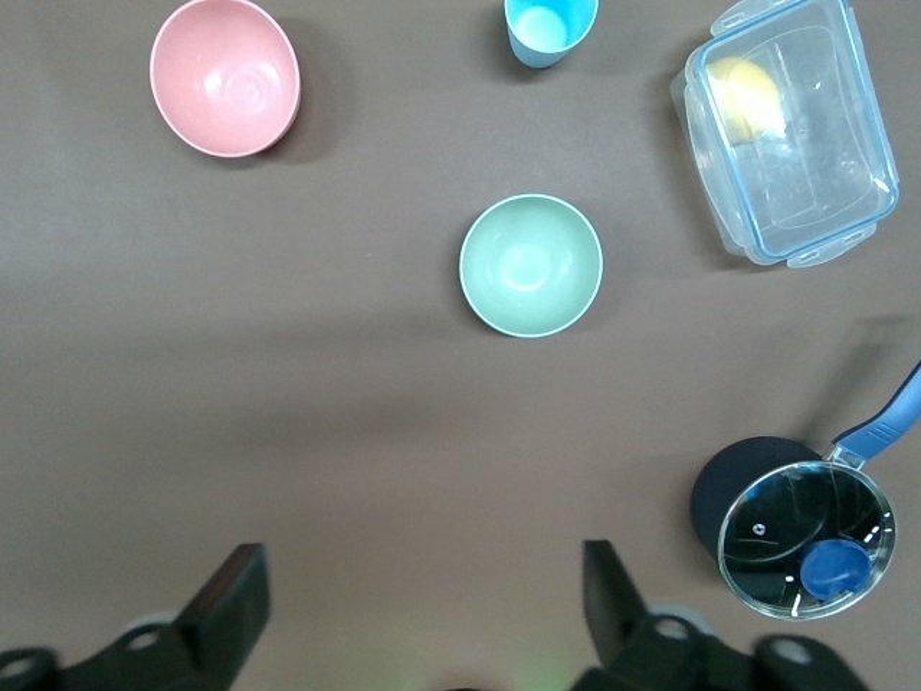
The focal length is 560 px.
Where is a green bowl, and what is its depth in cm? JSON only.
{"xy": [533, 248], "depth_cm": 56.5}
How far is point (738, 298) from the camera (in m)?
0.58
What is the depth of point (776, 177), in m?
0.51
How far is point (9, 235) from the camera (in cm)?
57.8
